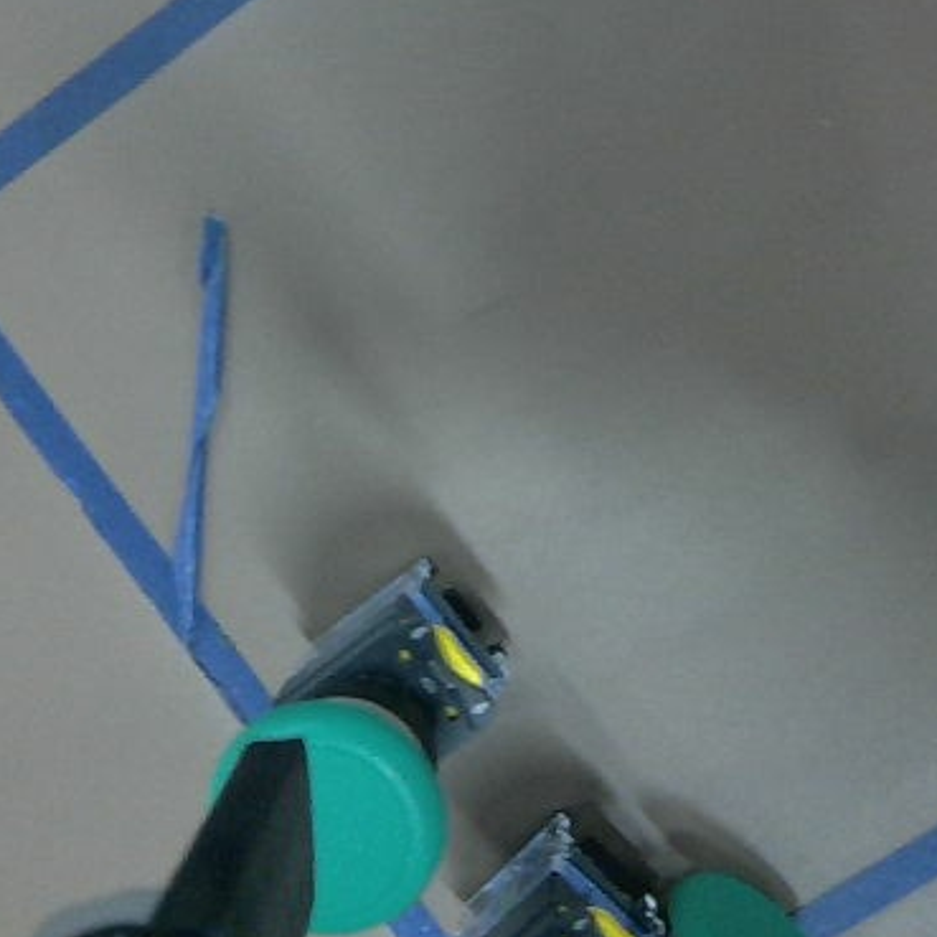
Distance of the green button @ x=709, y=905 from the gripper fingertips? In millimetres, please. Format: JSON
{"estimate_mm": 109}

